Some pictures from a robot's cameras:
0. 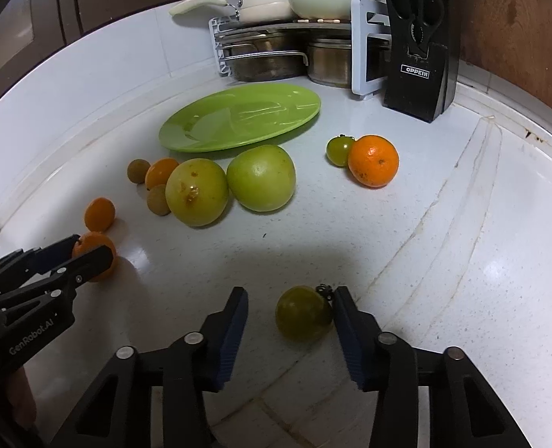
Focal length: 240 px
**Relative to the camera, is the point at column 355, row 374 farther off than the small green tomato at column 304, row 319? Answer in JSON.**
{"value": false}

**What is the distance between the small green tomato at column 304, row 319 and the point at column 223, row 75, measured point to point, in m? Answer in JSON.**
{"value_m": 0.636}

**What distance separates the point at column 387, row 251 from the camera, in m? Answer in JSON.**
{"value_m": 0.147}

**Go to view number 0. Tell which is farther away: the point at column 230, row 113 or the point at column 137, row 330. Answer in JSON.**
{"value": "point at column 230, row 113"}

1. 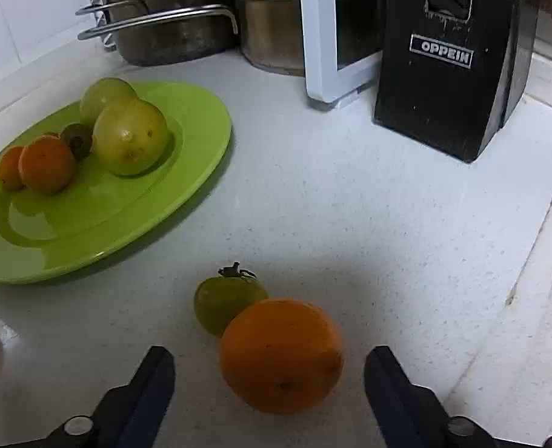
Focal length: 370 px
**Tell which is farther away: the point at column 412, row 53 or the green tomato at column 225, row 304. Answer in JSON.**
{"value": "point at column 412, row 53"}

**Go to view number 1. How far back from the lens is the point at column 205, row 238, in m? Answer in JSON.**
{"value_m": 0.196}

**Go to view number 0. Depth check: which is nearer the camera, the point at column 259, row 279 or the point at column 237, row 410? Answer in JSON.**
{"value": "point at column 237, row 410"}

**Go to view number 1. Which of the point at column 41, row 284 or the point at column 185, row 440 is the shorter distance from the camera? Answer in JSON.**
{"value": "point at column 185, row 440"}

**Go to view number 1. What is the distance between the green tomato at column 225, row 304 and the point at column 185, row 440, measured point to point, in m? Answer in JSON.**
{"value_m": 0.056}

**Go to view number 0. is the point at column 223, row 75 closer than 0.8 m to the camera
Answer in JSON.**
{"value": true}

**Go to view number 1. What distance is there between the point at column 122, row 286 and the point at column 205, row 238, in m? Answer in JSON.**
{"value_m": 0.051}

